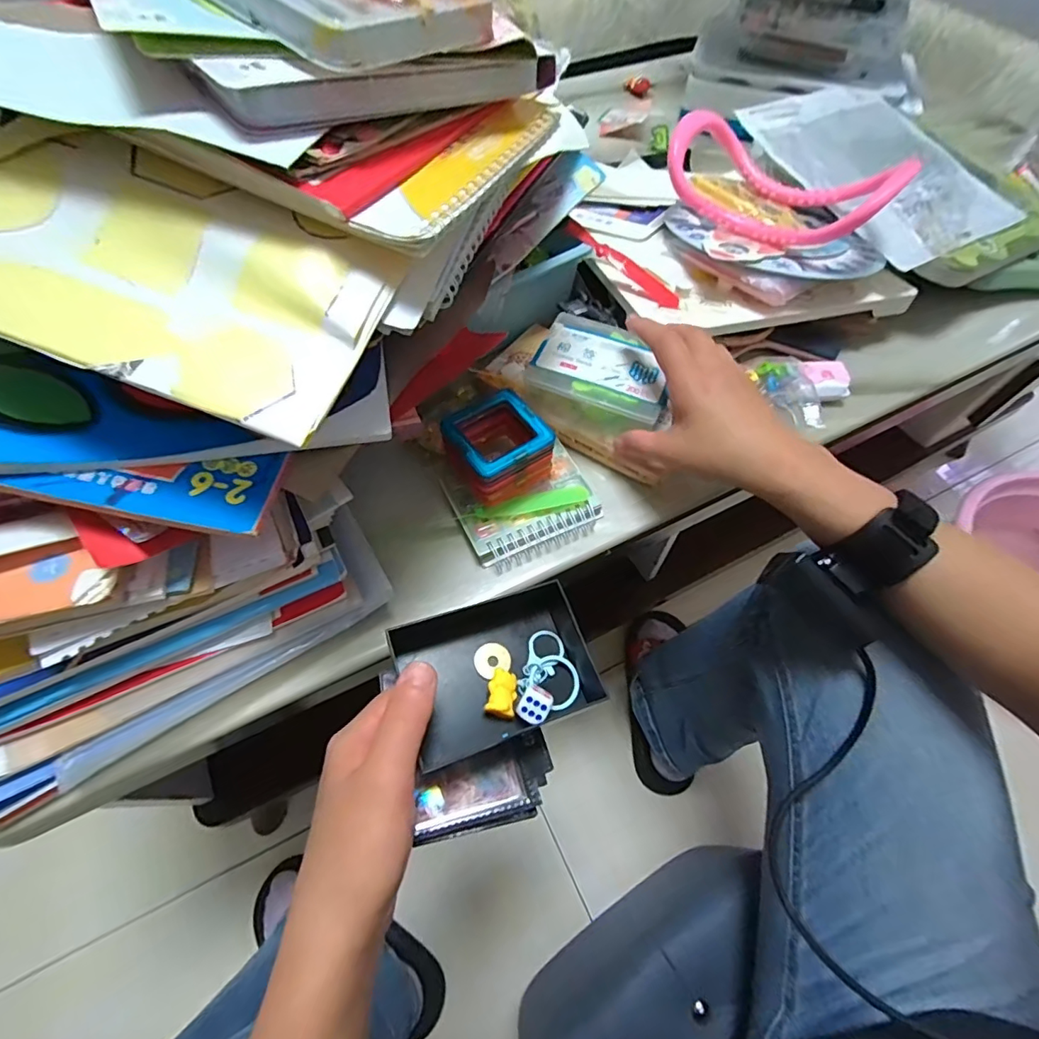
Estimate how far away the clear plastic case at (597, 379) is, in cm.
42.2
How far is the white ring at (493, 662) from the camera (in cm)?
29.5
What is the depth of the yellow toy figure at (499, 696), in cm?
28.0
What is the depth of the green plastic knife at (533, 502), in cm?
39.5
